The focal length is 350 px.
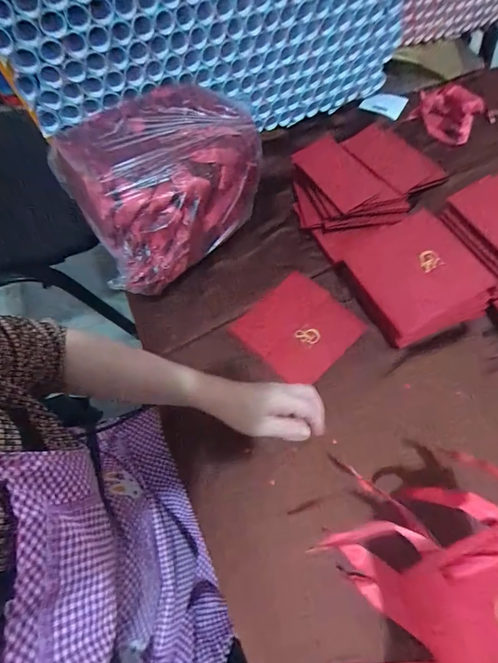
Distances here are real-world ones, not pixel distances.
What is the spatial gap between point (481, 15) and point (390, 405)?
3.185 feet

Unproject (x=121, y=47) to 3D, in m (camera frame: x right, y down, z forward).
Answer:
(-0.178, -0.397, 0.486)

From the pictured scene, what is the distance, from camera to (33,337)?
0.351 metres

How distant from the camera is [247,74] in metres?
0.555

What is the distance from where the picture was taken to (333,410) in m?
0.452

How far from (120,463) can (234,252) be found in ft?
1.144

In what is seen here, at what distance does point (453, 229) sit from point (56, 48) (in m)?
0.575

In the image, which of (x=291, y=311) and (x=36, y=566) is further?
(x=291, y=311)

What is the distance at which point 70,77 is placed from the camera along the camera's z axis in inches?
18.34

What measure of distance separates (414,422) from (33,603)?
16.40 inches

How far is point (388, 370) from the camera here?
47.1cm

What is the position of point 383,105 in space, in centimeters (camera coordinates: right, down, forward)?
(26.5, -44.6, 68.6)

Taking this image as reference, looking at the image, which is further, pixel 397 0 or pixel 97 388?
pixel 397 0

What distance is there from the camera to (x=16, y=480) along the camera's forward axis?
0.250 m

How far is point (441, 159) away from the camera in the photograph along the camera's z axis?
0.640m

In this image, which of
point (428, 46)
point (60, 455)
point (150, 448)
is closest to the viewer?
point (60, 455)

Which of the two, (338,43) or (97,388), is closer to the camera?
(97,388)

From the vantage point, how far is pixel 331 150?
55.9cm

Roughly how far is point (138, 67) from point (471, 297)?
1.843 ft

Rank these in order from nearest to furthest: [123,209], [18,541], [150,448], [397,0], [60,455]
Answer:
[18,541] < [60,455] < [123,209] < [150,448] < [397,0]

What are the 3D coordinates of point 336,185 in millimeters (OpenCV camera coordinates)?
(148, -247, 588)

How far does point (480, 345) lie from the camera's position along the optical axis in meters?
0.477

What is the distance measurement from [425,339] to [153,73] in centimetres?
55.6
